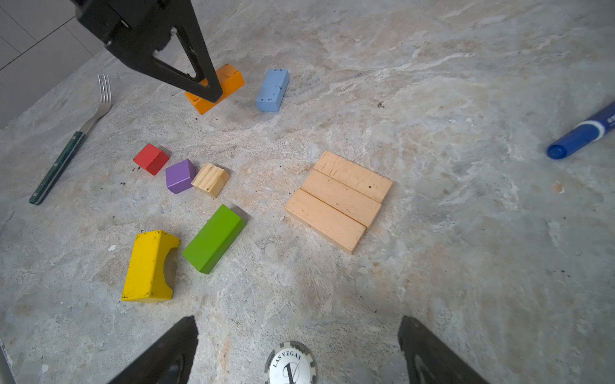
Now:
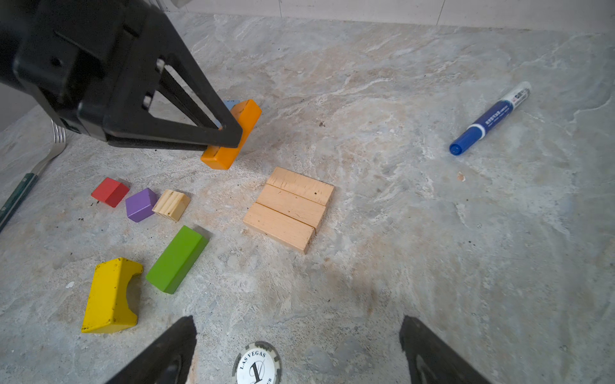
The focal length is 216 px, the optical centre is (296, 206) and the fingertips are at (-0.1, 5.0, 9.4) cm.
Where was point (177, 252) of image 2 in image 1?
[215, 232]
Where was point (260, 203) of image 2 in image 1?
[305, 190]
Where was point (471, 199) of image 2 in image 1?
[571, 217]
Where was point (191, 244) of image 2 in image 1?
[229, 226]
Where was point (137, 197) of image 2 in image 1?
[176, 168]
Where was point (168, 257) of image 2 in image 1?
[205, 236]
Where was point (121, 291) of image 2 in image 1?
[159, 265]
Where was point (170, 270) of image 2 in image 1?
[206, 250]
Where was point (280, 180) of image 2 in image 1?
[329, 166]
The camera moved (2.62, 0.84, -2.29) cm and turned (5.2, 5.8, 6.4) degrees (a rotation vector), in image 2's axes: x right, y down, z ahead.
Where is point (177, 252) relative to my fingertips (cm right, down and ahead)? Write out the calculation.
Same point in image 1: (215, 232)
Lens distortion: small
Without the rotation = (215, 232) rotated by (-5.2, -5.8, -6.4) degrees = (192, 265)
Disparity in x = 192 - 177 = 15 px
Pixels from centre = 192 - 296 = -104 px
Depth = (focal length * move right - pixels from centre * move ahead) / disparity = (216 * 2.62 - (-104) * (-2.29)) / 15 = (565.92 - 238.16) / 15 = 327.76 / 15 = 21.9 cm
Right of the camera ~ -11.9 cm
Down from the camera ~ 4.3 cm
Offset = (right, down, depth) - fingertips = (-11.9, 4.3, 21.9) - (-0.1, 5.0, 9.4) = (-11.8, -0.7, 12.5) cm
Between the fingers? no
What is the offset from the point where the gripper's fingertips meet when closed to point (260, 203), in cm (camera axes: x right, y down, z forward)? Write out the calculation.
Same point in image 1: (305, 190)
Lens distortion: small
Without the rotation = (305, 190) rotated by (-5.2, -5.8, -6.4) degrees = (282, 210)
Disparity in x = 282 - 260 = 22 px
Pixels from centre = 282 - 296 = -14 px
Depth = (focal length * move right - pixels from centre * move ahead) / disparity = (216 * 2.62 - (-14) * (-2.29)) / 22 = (565.92 - 32.06) / 22 = 533.86 / 22 = 24.3 cm
Right of the camera = (x - centre x) * depth / focal length = (260 - 296) * 24.3 / 216 = -4.1 cm
Down from the camera = (y - centre y) * depth / focal length = (203 - 206) * 24.3 / 216 = -0.3 cm
Offset = (right, down, depth) - fingertips = (-4.1, -0.3, 24.3) - (-0.1, 5.0, 9.4) = (-4.0, -5.3, 14.9) cm
Between the fingers? no
